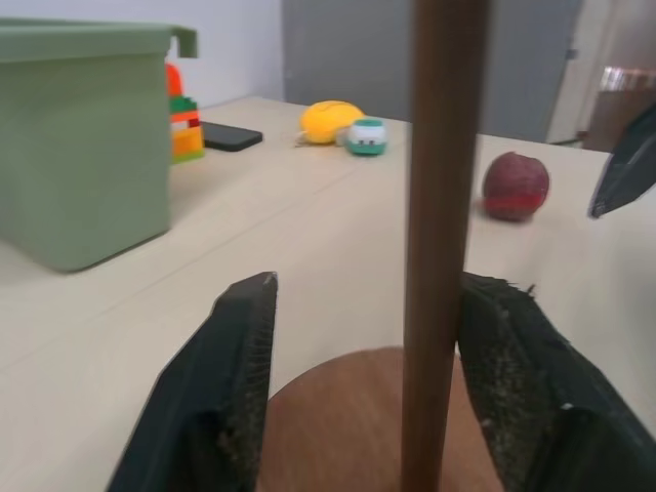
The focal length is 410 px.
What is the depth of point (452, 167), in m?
0.070
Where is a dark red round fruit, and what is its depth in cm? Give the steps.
Pixel: (516, 183)
Edges: (505, 219), (524, 155)
Size in the image = √((524 - 505)² + (219 - 155)²) = 67 px
True size ≈ 5.4 cm
Distance from the camera = focal length × true size / size in the image = 410 × 5.4 / 67 = 33.0 cm
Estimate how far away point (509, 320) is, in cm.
7.2
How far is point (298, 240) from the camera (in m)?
0.318
